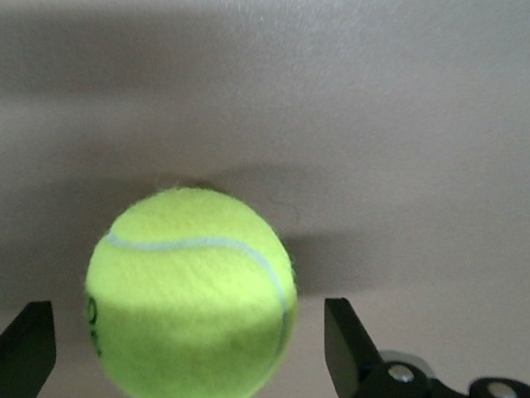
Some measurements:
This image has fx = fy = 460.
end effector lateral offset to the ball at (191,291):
0.1 inches right
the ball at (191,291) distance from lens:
4.8 inches
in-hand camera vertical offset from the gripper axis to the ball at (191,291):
1.0 inches up
